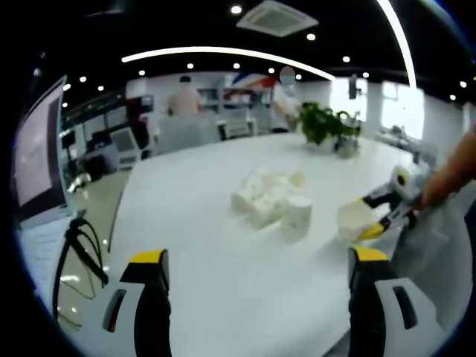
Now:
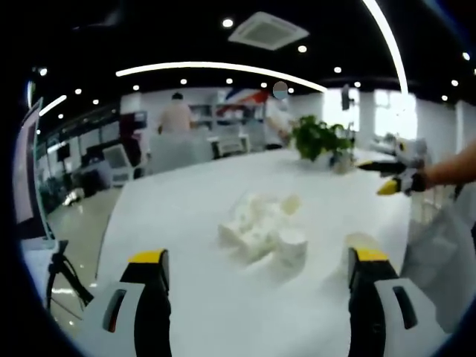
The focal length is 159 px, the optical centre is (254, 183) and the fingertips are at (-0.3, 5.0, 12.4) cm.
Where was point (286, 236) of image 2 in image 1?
[293, 200]
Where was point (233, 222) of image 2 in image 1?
[245, 189]
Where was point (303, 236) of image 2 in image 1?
[309, 201]
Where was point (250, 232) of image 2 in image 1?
[261, 199]
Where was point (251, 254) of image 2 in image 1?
[261, 220]
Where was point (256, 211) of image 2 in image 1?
[266, 184]
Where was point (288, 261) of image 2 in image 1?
[295, 224]
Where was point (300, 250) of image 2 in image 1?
[306, 213]
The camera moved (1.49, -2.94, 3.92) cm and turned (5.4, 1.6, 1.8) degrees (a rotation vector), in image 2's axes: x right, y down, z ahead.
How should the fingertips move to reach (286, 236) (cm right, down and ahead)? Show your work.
Match in image 1: (293, 200)
Lens distortion: too large to triangulate
Estimated depth ≈ 25.7 cm
Right of the camera ≈ 5.4 cm
Down from the camera ≈ 9.1 cm
Offset = (right, down, depth) − fingertips = (5.4, 9.1, 25.7) − (-0.3, 5.0, 12.4) = (5.7, 4.1, 13.3) cm
Would closing now pinch that exact spot? no
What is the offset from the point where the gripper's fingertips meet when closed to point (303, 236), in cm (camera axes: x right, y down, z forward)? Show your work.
Match in image 1: (309, 201)
Lens distortion: too large to triangulate
Estimated depth ≈ 25.2 cm
Right of the camera ≈ 8.5 cm
Down from the camera ≈ 9.2 cm
Offset = (right, down, depth) − fingertips = (8.5, 9.2, 25.2) − (-0.3, 5.0, 12.4) = (8.8, 4.2, 12.8) cm
Would closing now pinch that exact spot? no
